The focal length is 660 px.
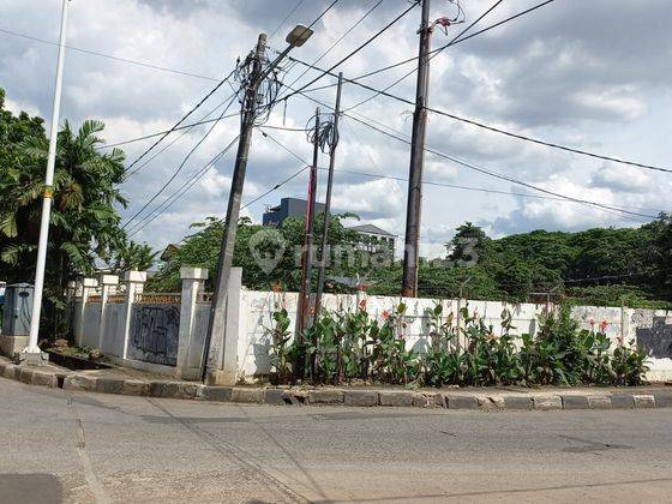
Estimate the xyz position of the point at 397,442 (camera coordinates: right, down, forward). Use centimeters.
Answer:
(75, 230, 802)

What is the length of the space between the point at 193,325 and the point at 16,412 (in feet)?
13.3

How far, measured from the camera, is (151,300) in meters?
14.6

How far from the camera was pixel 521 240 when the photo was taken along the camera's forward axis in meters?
70.7

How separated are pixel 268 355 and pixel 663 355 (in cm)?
1001

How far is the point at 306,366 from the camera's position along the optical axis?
12.2 m

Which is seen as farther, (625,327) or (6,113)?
(6,113)

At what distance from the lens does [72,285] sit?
21.2 meters

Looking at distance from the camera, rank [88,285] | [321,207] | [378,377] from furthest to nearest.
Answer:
[321,207], [88,285], [378,377]

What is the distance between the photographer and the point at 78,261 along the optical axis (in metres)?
19.5

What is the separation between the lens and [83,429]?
8.19 metres

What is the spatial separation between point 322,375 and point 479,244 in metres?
41.6

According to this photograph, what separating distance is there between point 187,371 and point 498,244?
60.4 m

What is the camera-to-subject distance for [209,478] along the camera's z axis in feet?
19.4

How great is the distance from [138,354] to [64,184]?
6.96 meters

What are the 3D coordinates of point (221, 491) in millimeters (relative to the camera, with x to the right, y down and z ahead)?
(-940, 1970, 5513)

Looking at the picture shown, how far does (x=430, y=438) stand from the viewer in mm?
8348

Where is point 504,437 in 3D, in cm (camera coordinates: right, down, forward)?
(222, 244, 866)

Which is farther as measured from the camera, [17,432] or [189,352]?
[189,352]

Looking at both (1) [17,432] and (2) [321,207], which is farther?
(2) [321,207]

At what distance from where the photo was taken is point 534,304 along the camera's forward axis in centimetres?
1446

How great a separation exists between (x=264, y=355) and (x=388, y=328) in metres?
2.37

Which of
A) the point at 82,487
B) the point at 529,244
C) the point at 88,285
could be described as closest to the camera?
the point at 82,487
